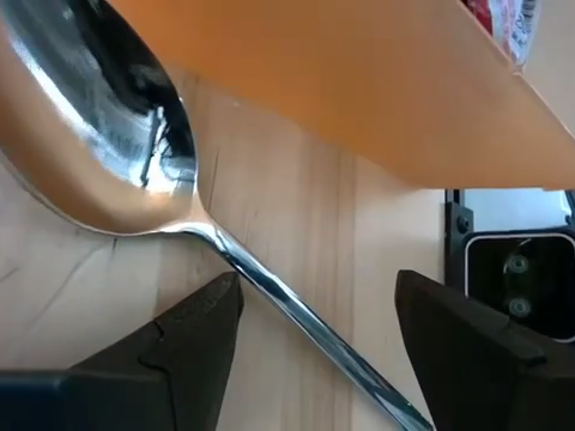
(1) What's the distance to the spoon @ (101, 143) from the camera position?
Solution: around 3.0 in
(2) Range to the spot at (112, 210)?
Solution: around 3.1 in
(3) Compare the depth of the spot at (539, 360) and the spot at (76, 405); which is closer to the camera?
Solution: the spot at (76, 405)
(4) Not the pixel distance, the real one: how far is the spot at (170, 139) from the spoon @ (101, 143)?
Solution: around 0.6 in
(5) What's the range from the camera to the spot at (170, 139)?
Solution: around 3.3 in
(6) I'd like the distance from the camera to the spot at (522, 339).
Solution: around 2.7 in
